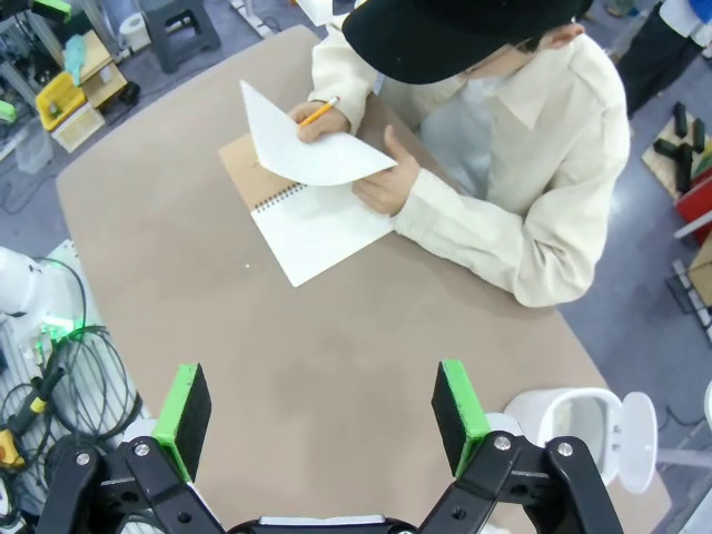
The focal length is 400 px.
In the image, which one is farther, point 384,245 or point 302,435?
point 384,245

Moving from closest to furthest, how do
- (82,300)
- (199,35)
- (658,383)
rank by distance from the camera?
(82,300)
(658,383)
(199,35)

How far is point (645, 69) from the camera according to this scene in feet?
3.765

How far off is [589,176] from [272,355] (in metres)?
0.494

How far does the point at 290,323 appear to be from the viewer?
0.562 meters

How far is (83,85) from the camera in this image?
1.496 m

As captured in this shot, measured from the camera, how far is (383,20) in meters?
0.294

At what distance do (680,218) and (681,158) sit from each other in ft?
1.227

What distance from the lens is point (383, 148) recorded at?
0.639 metres

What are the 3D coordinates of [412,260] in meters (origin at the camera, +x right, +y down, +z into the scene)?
(0.080, -0.022, 0.589)

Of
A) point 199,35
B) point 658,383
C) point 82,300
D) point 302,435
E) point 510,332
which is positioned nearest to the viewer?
point 302,435

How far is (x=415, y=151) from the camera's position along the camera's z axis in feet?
2.112

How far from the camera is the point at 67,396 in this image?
650 millimetres

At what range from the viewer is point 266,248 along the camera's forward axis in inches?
23.23

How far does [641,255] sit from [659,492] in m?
1.415

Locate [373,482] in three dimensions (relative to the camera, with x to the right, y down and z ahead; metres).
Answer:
(0.021, 0.283, 0.505)

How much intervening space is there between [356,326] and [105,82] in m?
1.858

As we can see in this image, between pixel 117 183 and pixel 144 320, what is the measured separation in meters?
0.262

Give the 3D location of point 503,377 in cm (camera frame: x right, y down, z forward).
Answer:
(21.1, 14.7, 54.6)

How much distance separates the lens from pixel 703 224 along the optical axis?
1399mm

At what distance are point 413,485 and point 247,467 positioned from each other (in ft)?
0.761

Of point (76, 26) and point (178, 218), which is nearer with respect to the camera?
point (178, 218)

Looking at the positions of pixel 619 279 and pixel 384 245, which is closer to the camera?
pixel 384 245
